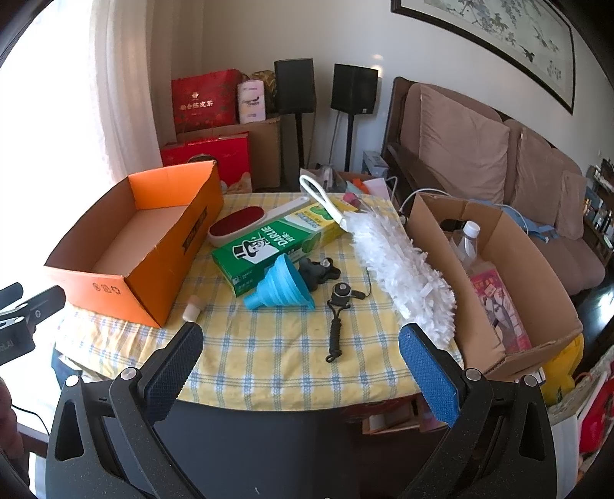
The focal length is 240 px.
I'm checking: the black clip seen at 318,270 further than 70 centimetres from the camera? No.
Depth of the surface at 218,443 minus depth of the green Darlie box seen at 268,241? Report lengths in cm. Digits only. -13.7
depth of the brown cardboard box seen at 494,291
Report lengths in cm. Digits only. 33.7
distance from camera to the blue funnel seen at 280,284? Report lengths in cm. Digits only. 24.6
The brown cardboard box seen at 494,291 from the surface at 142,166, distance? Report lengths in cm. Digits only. 90.6
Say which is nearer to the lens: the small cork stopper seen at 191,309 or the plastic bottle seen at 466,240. small cork stopper
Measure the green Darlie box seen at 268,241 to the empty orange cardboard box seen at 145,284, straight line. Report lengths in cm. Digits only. 16.4
